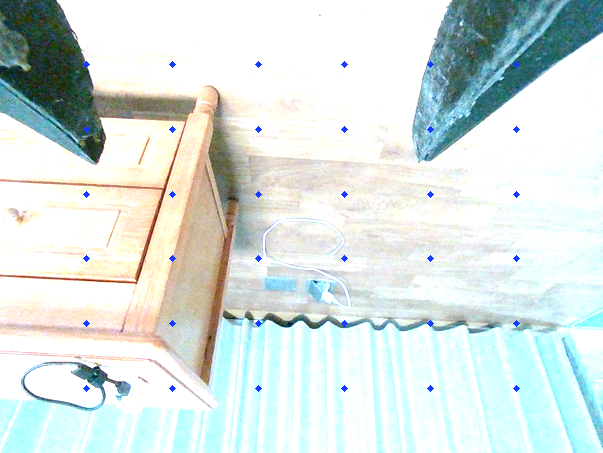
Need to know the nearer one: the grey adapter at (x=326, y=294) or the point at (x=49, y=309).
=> the point at (x=49, y=309)
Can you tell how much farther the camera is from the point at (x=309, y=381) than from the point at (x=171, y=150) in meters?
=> around 0.990 meters
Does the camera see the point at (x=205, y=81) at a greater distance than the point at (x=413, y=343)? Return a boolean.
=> false
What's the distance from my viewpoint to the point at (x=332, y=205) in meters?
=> around 1.029 meters
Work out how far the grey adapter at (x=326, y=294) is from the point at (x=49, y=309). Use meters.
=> around 1.109 meters
